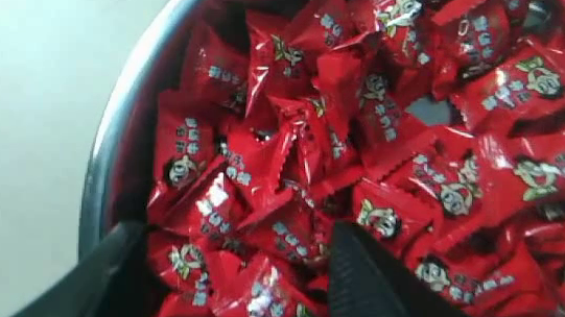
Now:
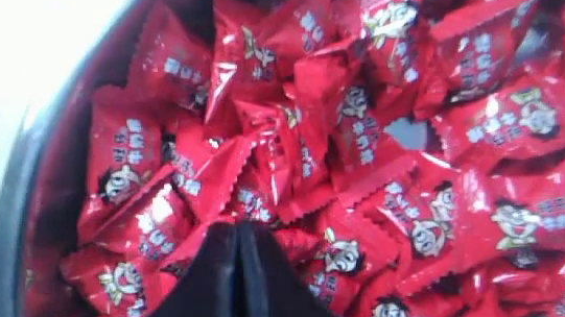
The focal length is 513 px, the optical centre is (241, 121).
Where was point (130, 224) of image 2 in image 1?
[191, 209]
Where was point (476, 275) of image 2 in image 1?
[507, 230]
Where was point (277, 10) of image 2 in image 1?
[299, 15]
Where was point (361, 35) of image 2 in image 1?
[376, 28]
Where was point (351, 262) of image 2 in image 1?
[389, 228]
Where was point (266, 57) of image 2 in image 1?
[294, 58]
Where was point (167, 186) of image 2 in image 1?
[220, 174]
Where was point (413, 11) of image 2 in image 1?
[418, 3]
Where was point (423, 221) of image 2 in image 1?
[449, 184]
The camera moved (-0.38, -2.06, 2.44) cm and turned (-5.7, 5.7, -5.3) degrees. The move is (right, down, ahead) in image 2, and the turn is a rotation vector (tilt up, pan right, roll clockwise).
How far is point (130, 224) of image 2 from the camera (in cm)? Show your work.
In image 1: (191, 209)
Lens distortion: small
Corrected for the turn = (191, 209) rotated by (5.7, -5.7, 5.3) degrees = (134, 151)
Parallax in y = 151 − 224 = -73 px
Pixels from centre = 151 − 121 = 30 px
Depth = (focal length × move down − pixels from centre × move ahead) ÷ parallax = (513 × (-2.06) − 30 × 2.44) ÷ (-73) = (-1056.78 − 73.2) ÷ (-73) = -1129.98 ÷ (-73) = 15.5 cm
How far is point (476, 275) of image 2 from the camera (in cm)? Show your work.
In image 1: (507, 230)
Lens distortion: small
Corrected for the turn = (507, 230) rotated by (5.7, -5.7, 5.3) degrees = (433, 194)
Parallax in y = 194 − 275 = -81 px
Pixels from centre = 194 − 121 = 73 px
Depth = (focal length × move down − pixels from centre × move ahead) ÷ parallax = (513 × (-2.06) − 73 × 2.44) ÷ (-81) = (-1056.78 − 178.12) ÷ (-81) = -1234.9 ÷ (-81) = 15.2 cm
